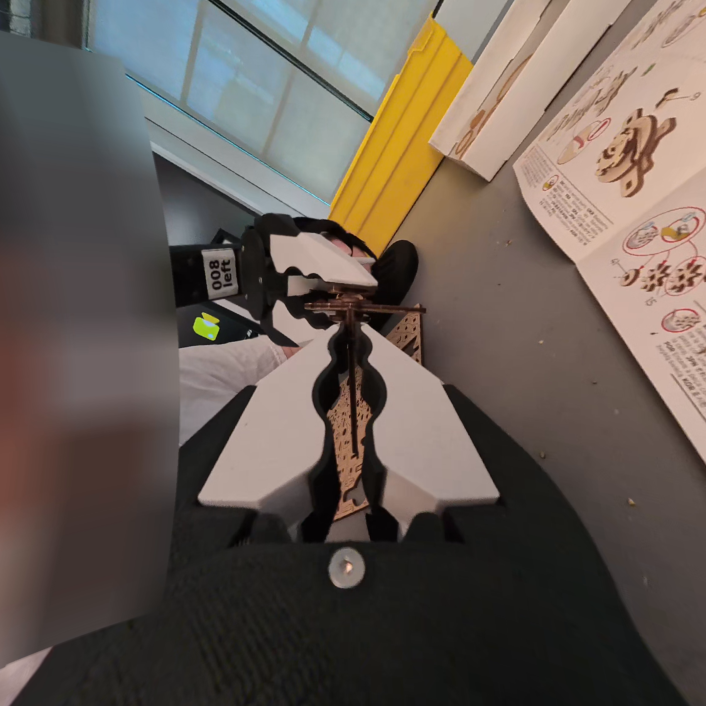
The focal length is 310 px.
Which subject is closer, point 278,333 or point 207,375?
point 278,333

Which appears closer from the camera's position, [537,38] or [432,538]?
[432,538]

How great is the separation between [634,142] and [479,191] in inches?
6.35

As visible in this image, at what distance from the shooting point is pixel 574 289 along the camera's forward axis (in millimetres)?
144

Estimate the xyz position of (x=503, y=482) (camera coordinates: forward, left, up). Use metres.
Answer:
(0.067, -0.032, -0.028)

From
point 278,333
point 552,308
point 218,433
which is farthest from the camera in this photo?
point 278,333

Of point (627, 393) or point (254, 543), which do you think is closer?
point (254, 543)

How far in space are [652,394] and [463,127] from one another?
0.415 metres

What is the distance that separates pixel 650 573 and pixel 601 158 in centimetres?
16.3

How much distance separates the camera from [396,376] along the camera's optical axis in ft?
0.324

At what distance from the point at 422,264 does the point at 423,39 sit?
329 mm

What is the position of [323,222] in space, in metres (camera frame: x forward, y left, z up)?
(0.217, 0.021, 0.092)

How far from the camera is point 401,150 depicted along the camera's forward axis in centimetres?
41.5

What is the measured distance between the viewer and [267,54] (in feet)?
7.149

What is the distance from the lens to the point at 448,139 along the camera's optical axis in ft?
1.303

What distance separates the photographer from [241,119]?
2402 mm

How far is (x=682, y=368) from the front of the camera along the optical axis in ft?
0.312

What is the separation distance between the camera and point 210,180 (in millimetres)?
2403

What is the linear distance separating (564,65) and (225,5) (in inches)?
116.28

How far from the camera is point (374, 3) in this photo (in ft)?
6.602

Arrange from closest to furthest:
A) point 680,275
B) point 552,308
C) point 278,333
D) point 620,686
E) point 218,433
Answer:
1. point 620,686
2. point 218,433
3. point 680,275
4. point 552,308
5. point 278,333

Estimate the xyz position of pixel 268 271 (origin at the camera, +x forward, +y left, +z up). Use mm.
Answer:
(230, 63, 61)

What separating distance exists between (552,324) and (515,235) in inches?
3.38
